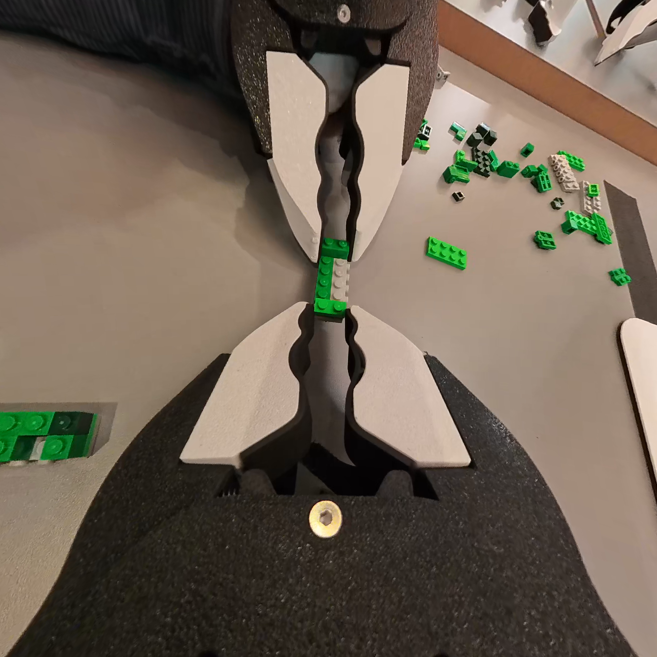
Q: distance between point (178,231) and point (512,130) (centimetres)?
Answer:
35.7 cm
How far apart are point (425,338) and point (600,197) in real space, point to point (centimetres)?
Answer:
30.7 cm
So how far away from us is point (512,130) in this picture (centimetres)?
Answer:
30.0 cm
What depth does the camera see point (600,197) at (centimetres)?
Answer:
30.2 cm
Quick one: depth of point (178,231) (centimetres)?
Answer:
15.5 cm
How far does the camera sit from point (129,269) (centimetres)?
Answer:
14.1 cm
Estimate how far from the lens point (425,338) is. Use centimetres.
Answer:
17.7 cm
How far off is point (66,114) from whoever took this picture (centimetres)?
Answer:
16.0 cm
